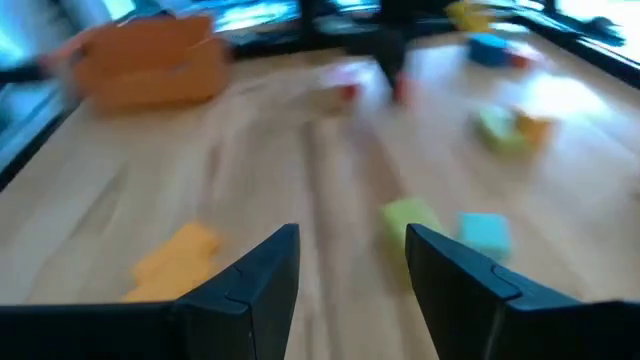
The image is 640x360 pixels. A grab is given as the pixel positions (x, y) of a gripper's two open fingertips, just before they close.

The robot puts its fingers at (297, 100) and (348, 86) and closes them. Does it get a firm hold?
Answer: Yes

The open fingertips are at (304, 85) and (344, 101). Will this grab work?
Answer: No

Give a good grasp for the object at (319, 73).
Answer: [[308, 80], [346, 106]]

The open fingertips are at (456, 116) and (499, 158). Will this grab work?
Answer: No

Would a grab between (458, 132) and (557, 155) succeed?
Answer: No

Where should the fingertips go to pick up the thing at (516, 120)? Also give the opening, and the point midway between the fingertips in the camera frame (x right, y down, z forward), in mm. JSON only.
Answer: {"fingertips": [[464, 116], [558, 138]], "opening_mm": 90, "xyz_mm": [190, -56, 337]}

